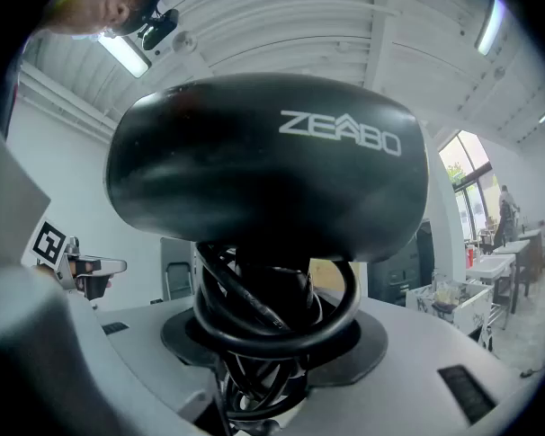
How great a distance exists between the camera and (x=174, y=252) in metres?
1.99

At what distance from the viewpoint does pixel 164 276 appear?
5.637ft

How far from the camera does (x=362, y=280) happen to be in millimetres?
891

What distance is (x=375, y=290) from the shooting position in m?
0.96

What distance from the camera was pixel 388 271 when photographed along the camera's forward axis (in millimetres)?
964

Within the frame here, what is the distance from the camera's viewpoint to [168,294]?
1695 millimetres

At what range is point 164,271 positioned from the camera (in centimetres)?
173.7
